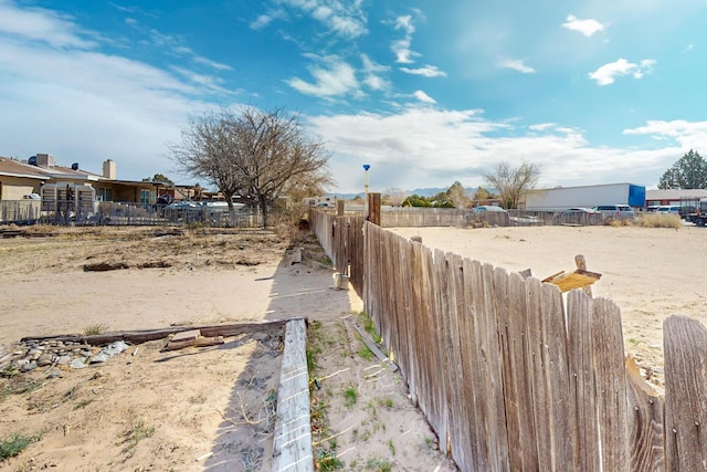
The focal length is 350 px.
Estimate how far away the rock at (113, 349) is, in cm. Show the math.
Edge pixels: (100, 353), (125, 342)
True size: about 31.8 cm
Apparent size = sqrt((125 - 100)^2 + (353 - 342)^2) = 27 px
Distance = focal length * true size / apparent size = 350 * 31.8 / 27 = 412.2 cm
